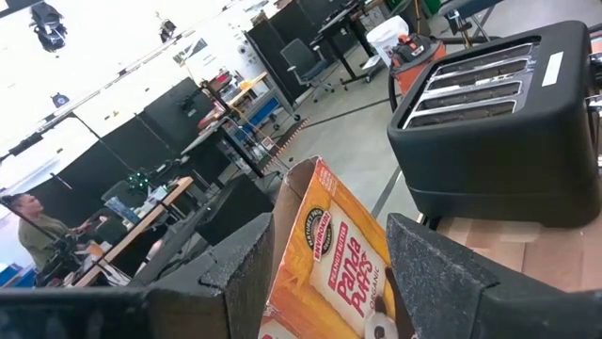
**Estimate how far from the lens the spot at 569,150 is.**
0.31 m

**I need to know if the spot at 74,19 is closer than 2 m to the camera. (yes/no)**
No

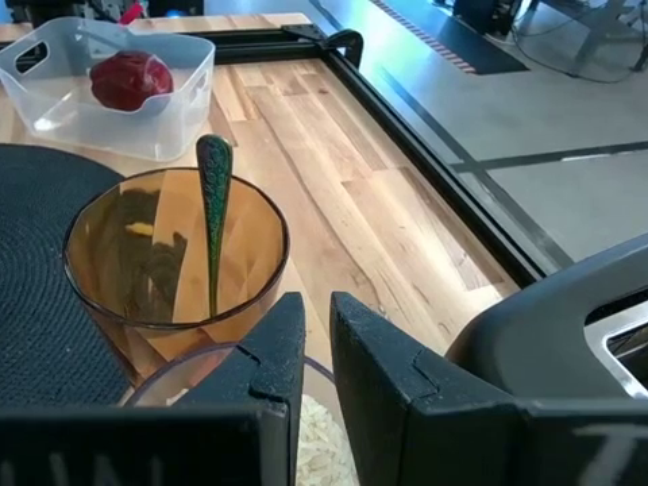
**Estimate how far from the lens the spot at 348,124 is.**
0.55 m

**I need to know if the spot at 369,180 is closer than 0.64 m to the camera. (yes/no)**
Yes

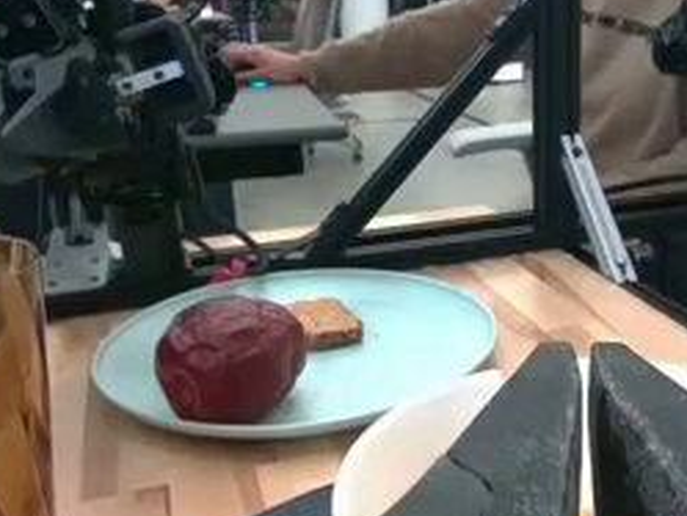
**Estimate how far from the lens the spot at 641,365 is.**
0.09 m

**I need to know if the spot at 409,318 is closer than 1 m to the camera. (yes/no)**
Yes

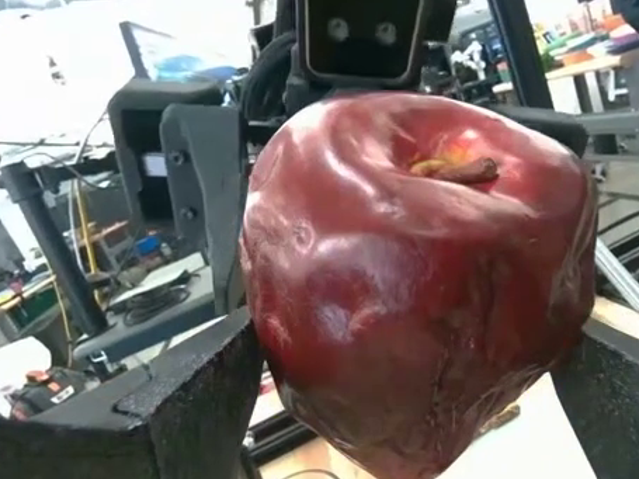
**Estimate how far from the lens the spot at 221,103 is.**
0.18 m

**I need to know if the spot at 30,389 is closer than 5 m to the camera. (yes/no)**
Yes

